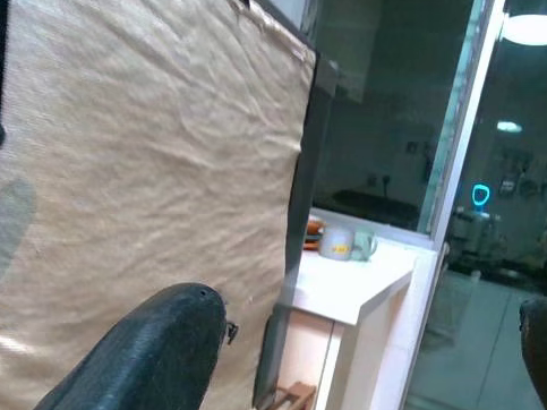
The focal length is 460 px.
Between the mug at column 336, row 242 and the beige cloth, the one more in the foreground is the beige cloth.
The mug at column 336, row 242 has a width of 0.077 m.
